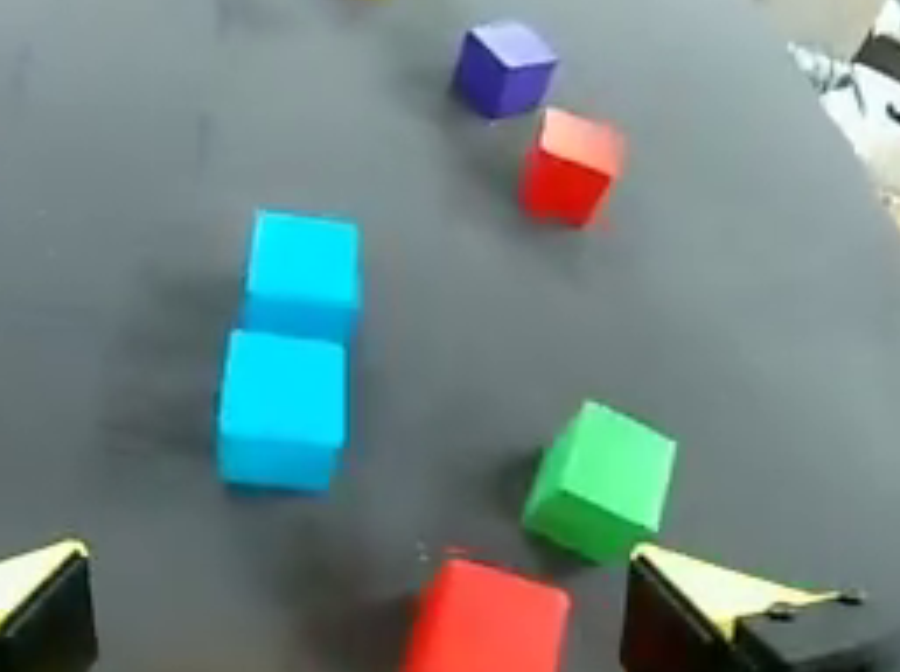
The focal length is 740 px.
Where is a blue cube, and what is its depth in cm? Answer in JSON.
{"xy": [278, 428], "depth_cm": 17.7}
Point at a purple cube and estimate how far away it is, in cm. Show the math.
Pixel: (506, 64)
Edge pixels: (459, 58), (547, 80)
Span in the image = √((547 − 459)² + (80 − 58)²) = 91 px
True span ≈ 4.0 cm
Distance from the camera = focal length × true span / span in the image = 740 × 4.0 / 91 = 32.5 cm
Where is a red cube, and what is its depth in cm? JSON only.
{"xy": [488, 624], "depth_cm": 15.6}
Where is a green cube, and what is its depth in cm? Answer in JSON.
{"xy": [607, 474], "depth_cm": 18.5}
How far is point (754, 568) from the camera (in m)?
0.20
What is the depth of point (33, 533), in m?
0.17
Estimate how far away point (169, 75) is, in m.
0.30
